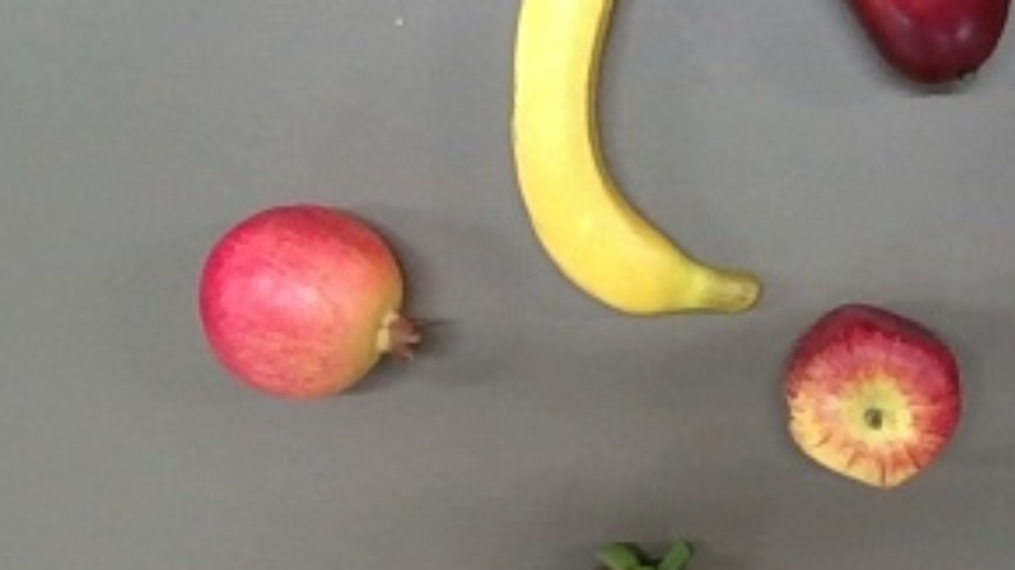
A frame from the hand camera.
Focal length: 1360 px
For it to be horizontally centred in the picture, the apple at (876, 393) would have to travel to the left.
The horizontal direction the banana at (617, 257) must move in the image to reach the apple at (876, 393) is right.
In this shot, the vertical image direction of the banana at (617, 257) with respect to the apple at (876, 393) is up.
